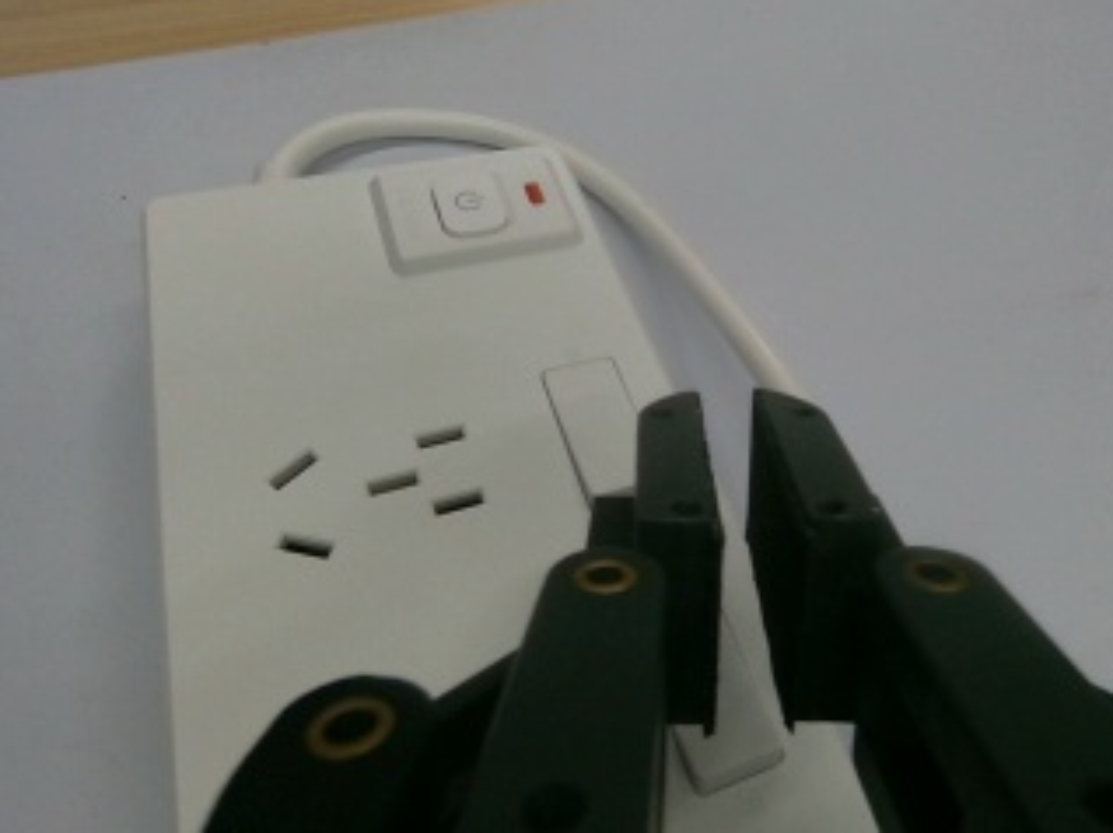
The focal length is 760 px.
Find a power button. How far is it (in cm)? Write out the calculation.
Pixel: (470, 194)
Edges: (439, 211), (500, 198)
Apparent size = √((500 − 439)² + (211 − 198)²) = 62 px
True size ≈ 1.3 cm
Depth = focal length × true size ÷ apparent size = 760 × 1.3 ÷ 62 = 15.9 cm
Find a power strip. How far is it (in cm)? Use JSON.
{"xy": [407, 372], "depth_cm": 13.4}
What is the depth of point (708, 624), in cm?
7.7
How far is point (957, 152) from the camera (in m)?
0.23
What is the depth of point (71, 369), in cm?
15.3
